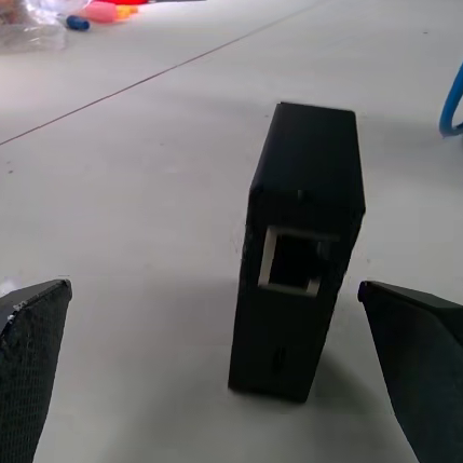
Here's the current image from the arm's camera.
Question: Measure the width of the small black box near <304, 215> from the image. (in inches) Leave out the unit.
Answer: 0.8

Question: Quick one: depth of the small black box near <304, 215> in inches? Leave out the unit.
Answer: 3.0

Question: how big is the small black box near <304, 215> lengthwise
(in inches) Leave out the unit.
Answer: 2.8

